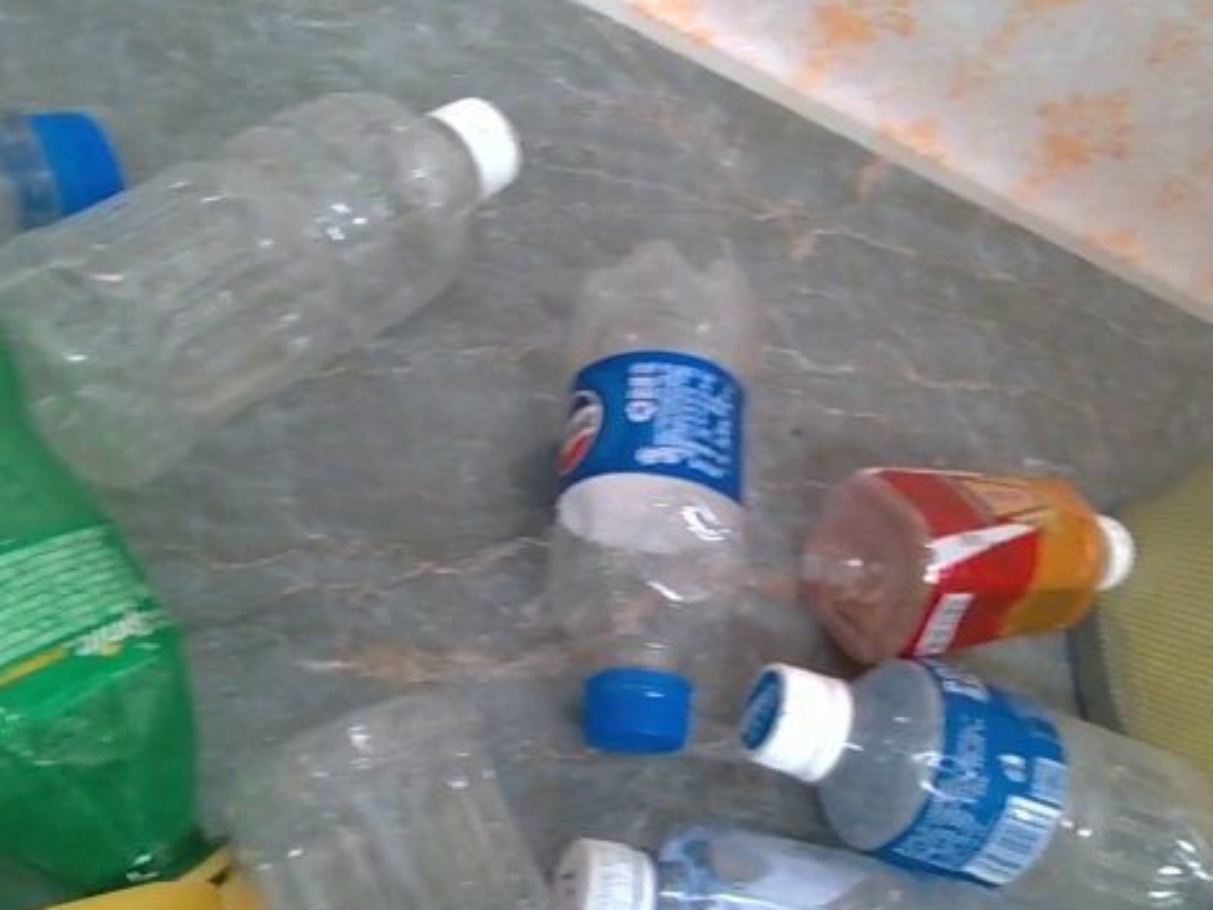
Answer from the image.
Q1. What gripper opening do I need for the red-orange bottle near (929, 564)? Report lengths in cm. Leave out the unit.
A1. 6

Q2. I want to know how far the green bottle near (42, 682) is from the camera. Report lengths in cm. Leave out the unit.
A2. 19

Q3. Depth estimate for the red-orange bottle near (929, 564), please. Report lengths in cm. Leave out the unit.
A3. 31

